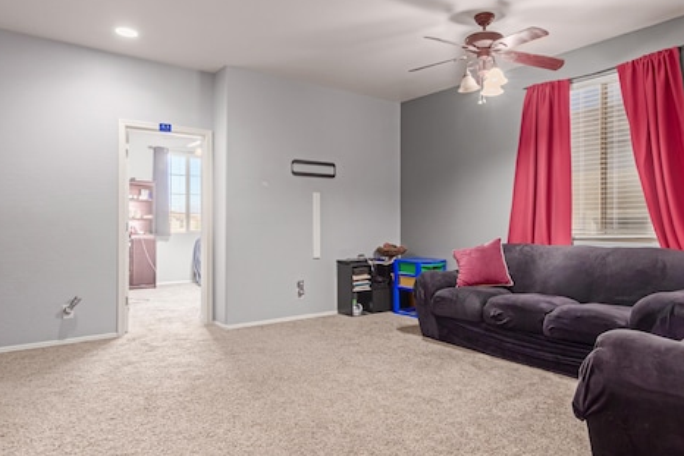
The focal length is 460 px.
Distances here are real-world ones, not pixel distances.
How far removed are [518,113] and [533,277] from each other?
1729mm

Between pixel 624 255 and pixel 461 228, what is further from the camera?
pixel 461 228

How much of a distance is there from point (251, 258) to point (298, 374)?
77.1 inches

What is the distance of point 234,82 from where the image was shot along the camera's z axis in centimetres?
493

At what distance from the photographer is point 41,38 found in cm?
426

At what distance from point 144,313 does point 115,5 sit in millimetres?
3610

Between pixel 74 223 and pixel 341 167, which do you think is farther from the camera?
pixel 341 167

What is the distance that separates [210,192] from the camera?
5.09 meters

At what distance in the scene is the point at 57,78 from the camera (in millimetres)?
4320

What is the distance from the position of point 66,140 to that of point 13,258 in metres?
1.12

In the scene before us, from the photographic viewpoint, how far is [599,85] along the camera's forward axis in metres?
4.01

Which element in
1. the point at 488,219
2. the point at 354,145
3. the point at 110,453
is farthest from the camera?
the point at 354,145

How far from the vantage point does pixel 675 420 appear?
150 cm

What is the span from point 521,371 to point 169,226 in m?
6.93

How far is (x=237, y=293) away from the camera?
4.92 meters

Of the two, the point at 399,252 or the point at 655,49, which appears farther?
the point at 399,252

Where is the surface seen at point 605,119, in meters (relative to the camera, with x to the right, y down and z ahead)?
(2.39, -0.99, 3.97)

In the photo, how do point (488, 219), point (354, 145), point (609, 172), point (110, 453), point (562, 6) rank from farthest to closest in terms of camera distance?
point (354, 145), point (488, 219), point (609, 172), point (562, 6), point (110, 453)

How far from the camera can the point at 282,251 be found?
5.25 metres

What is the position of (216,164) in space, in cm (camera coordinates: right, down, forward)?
(-133, -68, 508)

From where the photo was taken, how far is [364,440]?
2289 mm

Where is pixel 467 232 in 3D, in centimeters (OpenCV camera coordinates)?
(145, 5, 519)

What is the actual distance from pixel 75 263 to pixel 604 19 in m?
5.01
